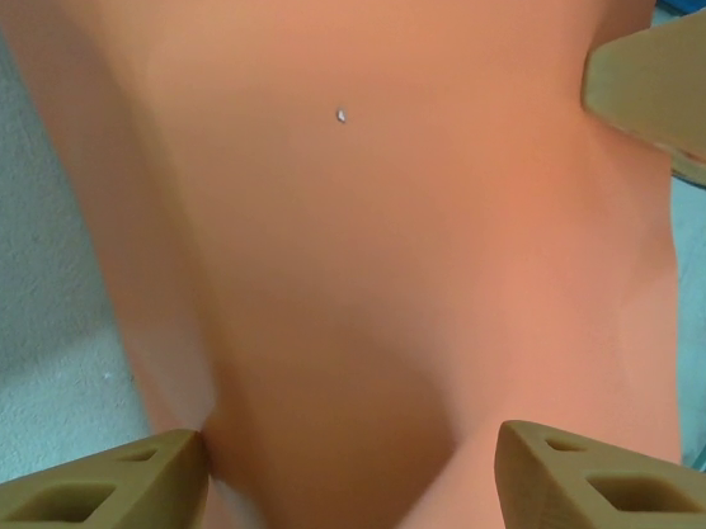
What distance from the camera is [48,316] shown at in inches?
4.46

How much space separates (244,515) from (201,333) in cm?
3.6

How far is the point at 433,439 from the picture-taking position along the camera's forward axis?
10.6cm

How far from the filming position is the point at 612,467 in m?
0.072

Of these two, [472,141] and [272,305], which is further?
[472,141]

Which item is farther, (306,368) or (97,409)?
(97,409)

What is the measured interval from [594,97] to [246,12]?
0.298 ft

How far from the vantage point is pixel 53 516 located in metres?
0.071

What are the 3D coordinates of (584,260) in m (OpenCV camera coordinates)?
(0.063, -0.001, 0.135)

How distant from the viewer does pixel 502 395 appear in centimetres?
11.9

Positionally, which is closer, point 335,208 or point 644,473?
point 644,473

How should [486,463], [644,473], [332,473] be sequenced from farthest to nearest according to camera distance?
[486,463], [332,473], [644,473]

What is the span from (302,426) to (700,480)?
0.061 metres

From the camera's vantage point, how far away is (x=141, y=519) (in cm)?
6.7

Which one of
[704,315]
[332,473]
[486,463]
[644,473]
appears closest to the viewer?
[644,473]

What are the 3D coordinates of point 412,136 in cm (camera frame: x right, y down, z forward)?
(1.2, -2.7, 10.3)

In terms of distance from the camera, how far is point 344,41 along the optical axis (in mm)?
93

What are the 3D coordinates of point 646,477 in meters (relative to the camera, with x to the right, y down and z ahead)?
(0.042, 0.030, 0.071)

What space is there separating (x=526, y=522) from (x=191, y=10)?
9.9cm

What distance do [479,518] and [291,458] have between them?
0.055m

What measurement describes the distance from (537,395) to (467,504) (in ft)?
0.108

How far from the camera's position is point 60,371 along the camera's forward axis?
0.115 m

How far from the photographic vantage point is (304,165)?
90 millimetres
